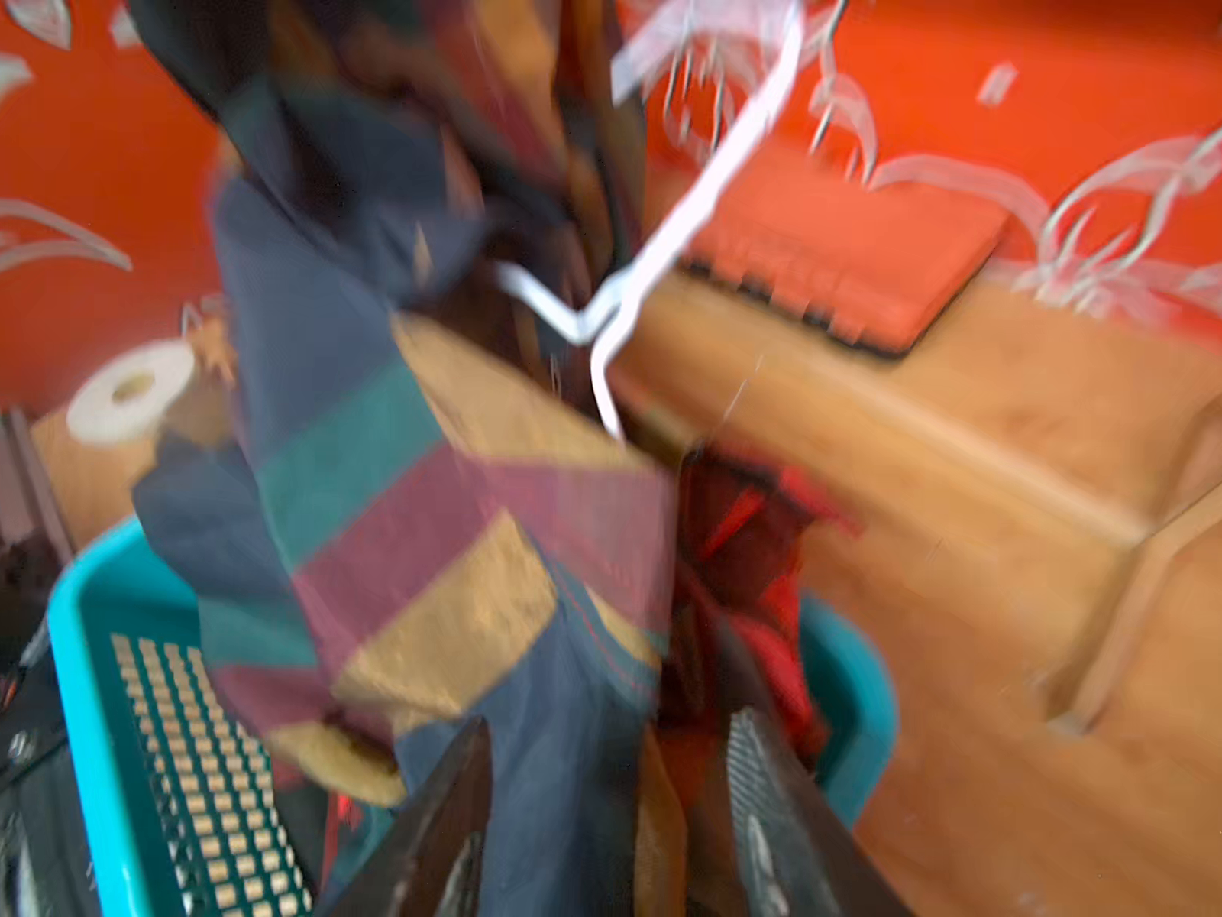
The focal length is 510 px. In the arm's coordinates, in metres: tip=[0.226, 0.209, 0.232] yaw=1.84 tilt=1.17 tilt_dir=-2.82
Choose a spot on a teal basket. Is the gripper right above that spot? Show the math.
Teal basket: at (185, 835)
Going straight down, the gripper lands at: (663, 850)
Offset right in the image ≈ -0.198 m
Offset up in the image ≈ -0.002 m
Image right, in the arm's axes = (cos(yaw), sin(yaw)) = (cos(1.84), sin(1.84)) = (-0.266, 0.964)
Image up, in the arm's axes = (-sin(yaw), cos(yaw)) = (-0.964, -0.266)
Move = offset right × image right + offset up × image up = -0.198 × (-0.266, 0.964) + (-0.002) × (-0.964, -0.266) = (0.055, -0.190) m
Target = tip + move = (0.226, 0.209) + (0.055, -0.190) = (0.281, 0.019) m
Length of the move = √(0.055² + (-0.190)²) = 0.198 m
Lined up (within 0.02 m)? 0.198 ≥ 0.02, so no
